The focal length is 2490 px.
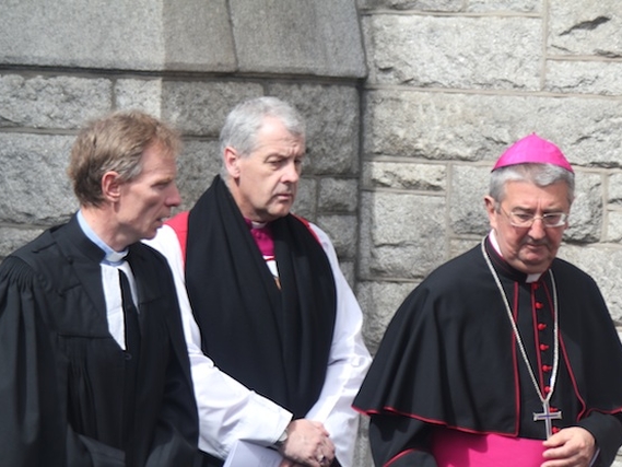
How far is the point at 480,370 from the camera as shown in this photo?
7.56 m

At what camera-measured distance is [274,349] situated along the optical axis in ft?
27.2

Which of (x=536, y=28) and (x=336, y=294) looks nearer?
(x=336, y=294)

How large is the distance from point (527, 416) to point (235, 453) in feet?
3.34

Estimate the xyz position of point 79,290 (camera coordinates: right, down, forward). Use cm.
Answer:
(-63, 15, 675)

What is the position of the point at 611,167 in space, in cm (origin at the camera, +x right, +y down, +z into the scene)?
(136, -30, 1124)

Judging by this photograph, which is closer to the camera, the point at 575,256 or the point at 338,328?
the point at 338,328

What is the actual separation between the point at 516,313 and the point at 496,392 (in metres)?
0.32

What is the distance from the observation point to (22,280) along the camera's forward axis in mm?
6557

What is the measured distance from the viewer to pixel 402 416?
7559 millimetres

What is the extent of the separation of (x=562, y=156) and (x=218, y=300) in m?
1.35

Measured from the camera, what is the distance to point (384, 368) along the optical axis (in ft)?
25.1

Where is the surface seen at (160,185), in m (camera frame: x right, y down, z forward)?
(-0.42, -0.13, 6.98)

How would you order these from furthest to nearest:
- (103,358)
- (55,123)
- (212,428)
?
(55,123), (212,428), (103,358)

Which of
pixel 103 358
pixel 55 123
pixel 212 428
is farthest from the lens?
pixel 55 123

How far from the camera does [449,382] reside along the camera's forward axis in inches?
296

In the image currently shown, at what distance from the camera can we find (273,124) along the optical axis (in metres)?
8.35

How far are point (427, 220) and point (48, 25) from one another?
228 cm

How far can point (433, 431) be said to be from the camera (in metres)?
7.64

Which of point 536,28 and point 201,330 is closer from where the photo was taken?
point 201,330

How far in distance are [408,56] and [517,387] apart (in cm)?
417

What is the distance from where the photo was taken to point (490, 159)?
37.4ft

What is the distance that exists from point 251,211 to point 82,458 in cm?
217
